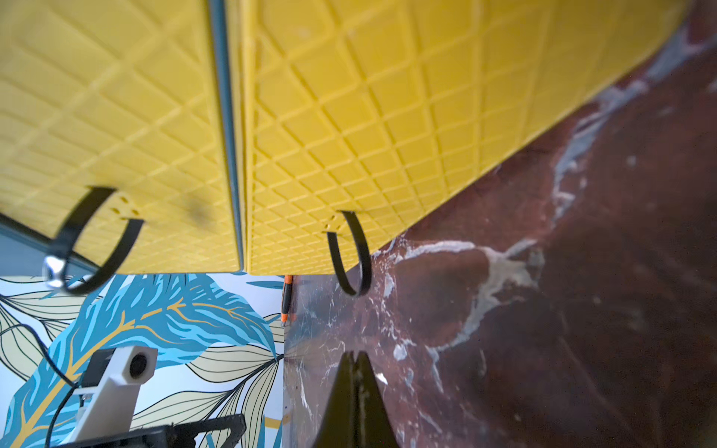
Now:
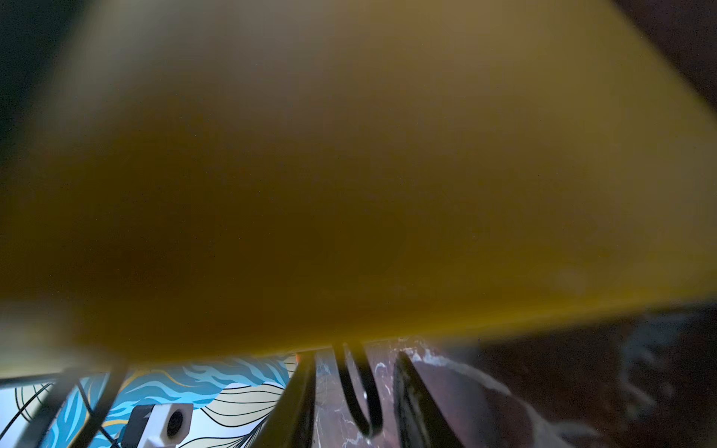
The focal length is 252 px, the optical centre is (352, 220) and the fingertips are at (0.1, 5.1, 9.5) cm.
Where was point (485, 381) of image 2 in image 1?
[454, 247]
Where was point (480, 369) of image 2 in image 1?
[451, 239]
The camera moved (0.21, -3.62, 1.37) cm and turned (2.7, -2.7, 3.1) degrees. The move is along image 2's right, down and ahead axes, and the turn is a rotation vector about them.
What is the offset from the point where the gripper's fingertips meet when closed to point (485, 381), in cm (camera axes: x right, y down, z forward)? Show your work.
Same point in image 1: (454, 247)
Lens distortion: small
Corrected for the turn = (454, 247) rotated by (-2.7, 2.7, -3.1) degrees = (470, 254)
Parallax in y = 254 - 381 = -127 px
Pixels from centre = 254 - 220 = 34 px
Depth = (focal length * move down - pixels from centre * move ahead) / parallax = (252 * (-3.62) - 34 * 1.37) / (-127) = (-912.24 - 46.58) / (-127) = -958.82 / (-127) = 7.5 cm
Right of the camera ~ 4.0 cm
Down from the camera ~ 4.5 cm
From the fingertips = (right, down, depth) - fingertips = (4.0, 4.5, 7.5) - (0.1, 5.1, 9.5) = (3.9, -0.6, -2.0) cm
Between the fingers? maybe
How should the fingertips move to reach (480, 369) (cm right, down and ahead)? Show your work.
Same point in image 1: (451, 239)
Lens distortion: small
Corrected for the turn = (451, 239) rotated by (-2.7, 2.7, -3.1) degrees = (467, 246)
Parallax in y = 246 - 369 = -123 px
Pixels from centre = 246 - 220 = 26 px
Depth = (focal length * move down - pixels from centre * move ahead) / parallax = (252 * (-3.62) - 26 * 1.37) / (-123) = (-912.24 - 35.62) / (-123) = -947.86 / (-123) = 7.7 cm
Right of the camera ~ 3.9 cm
Down from the camera ~ 4.2 cm
From the fingertips = (right, down, depth) - fingertips = (3.9, 4.2, 7.7) - (0.1, 5.1, 9.5) = (3.8, -0.9, -1.8) cm
Between the fingers? maybe
